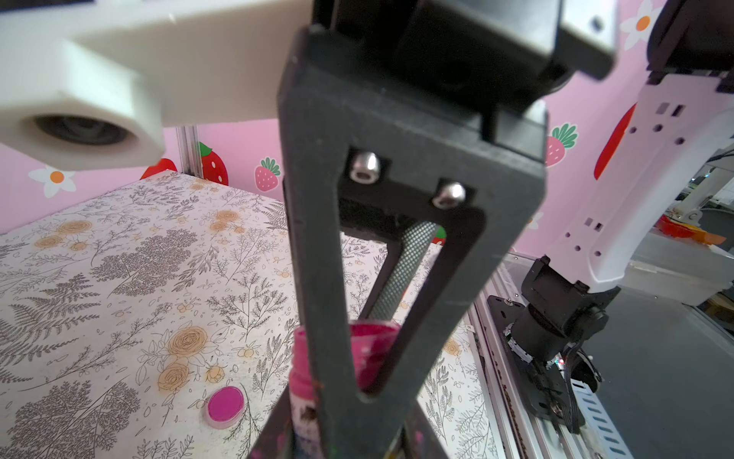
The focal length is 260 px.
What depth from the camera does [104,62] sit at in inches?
2.51

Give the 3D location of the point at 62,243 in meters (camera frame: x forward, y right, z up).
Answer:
(0.375, -0.433, -0.007)

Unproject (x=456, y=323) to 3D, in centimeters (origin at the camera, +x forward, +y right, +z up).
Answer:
(6.2, 2.4, -1.9)

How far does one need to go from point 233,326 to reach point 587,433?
0.44 m

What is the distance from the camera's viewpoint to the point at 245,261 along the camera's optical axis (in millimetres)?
421

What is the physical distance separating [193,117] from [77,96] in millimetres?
28

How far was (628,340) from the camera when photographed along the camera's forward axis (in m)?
0.45

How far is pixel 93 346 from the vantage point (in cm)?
27.1

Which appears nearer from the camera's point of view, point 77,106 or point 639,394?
point 77,106

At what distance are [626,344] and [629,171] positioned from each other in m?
0.37

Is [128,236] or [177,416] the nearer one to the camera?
[177,416]

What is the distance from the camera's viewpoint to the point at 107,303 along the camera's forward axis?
12.34 inches

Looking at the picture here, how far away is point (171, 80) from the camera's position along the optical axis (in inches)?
2.83

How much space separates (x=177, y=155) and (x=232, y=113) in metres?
0.68

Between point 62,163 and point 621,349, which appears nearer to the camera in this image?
point 62,163

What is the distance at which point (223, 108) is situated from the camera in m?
0.09

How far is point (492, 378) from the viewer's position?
347 mm

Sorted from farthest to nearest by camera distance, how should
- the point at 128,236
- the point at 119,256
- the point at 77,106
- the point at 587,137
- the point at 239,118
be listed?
the point at 587,137 > the point at 128,236 > the point at 119,256 > the point at 239,118 > the point at 77,106

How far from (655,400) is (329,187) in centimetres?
57.8

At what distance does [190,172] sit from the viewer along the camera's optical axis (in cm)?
65.7

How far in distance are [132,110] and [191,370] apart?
28.4cm

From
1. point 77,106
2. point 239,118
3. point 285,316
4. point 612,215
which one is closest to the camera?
point 77,106

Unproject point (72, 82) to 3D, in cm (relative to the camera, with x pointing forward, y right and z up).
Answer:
(6.1, -6.8, 3.4)
